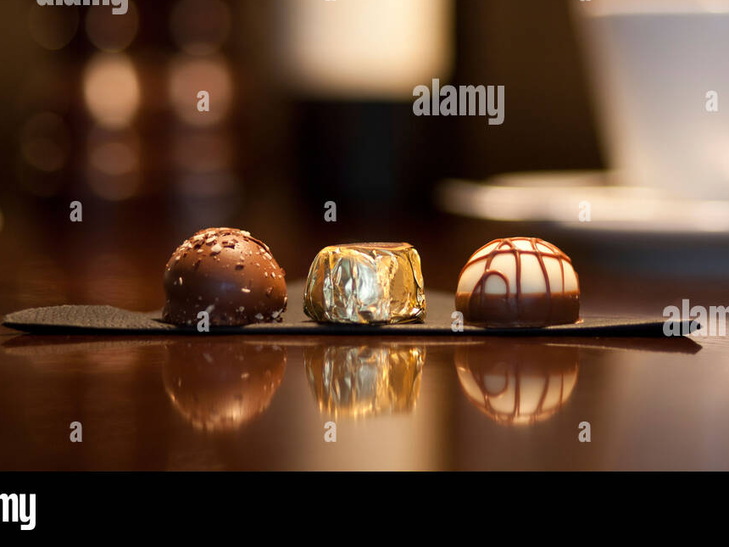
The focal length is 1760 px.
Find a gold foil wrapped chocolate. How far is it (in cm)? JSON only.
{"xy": [366, 285], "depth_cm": 37.9}
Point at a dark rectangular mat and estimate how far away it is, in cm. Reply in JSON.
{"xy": [307, 324], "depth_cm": 38.0}
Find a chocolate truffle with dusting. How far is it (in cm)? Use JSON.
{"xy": [224, 280], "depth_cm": 38.0}
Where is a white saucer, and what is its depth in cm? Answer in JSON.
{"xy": [703, 219], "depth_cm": 49.0}
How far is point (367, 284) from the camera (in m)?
0.379
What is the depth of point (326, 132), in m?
0.799
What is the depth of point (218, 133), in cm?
76.3
